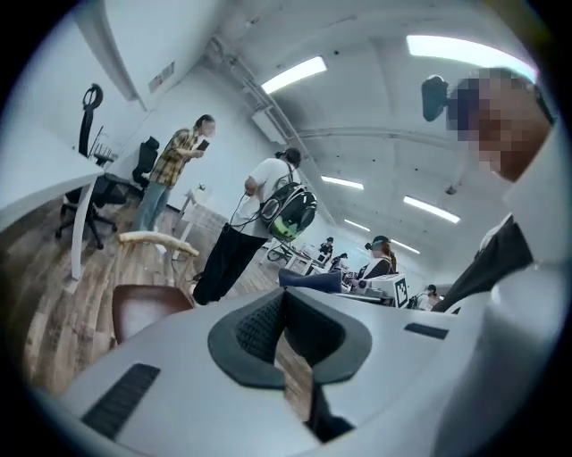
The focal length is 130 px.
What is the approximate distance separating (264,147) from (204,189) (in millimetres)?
2347

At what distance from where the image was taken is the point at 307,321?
0.077 meters

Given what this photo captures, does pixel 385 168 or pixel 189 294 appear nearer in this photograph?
pixel 189 294

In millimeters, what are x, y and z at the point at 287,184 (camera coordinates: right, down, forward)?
(25, -318, 1017)

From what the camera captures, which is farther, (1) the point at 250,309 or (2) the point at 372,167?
(2) the point at 372,167

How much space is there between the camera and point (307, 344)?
0.076 meters

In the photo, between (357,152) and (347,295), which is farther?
(357,152)

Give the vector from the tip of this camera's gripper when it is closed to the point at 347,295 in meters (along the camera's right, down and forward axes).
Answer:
(0.090, 0.057, 0.073)

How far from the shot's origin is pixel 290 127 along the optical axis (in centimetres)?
266.6

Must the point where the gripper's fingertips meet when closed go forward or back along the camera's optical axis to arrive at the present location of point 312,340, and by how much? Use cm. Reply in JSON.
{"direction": "back", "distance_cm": 3.8}

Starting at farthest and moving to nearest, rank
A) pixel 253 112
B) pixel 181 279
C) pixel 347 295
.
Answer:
pixel 253 112 → pixel 181 279 → pixel 347 295

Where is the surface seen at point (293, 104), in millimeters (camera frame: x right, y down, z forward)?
(215, -2732, 2440)

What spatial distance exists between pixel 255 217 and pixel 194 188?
163.3 centimetres

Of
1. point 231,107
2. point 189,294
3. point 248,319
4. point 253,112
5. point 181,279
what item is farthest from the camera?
point 253,112

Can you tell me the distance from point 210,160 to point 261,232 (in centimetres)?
281.7

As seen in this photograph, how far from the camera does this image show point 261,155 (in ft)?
11.626

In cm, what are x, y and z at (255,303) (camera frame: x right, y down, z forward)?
(-1.9, 5.2, 8.0)

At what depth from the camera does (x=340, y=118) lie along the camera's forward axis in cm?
217.0

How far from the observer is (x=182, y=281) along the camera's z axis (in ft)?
2.024

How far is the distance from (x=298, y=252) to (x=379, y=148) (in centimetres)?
294.1

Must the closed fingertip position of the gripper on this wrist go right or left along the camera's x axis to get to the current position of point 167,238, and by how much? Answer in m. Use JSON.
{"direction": "left", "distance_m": 0.551}

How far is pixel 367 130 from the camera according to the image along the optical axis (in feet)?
6.576

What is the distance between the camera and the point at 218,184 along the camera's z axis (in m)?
3.130

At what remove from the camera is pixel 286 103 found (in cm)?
247.0

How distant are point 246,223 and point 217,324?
97.7 cm

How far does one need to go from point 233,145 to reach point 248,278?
307.3 centimetres

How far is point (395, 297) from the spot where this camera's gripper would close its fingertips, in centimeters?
21.4
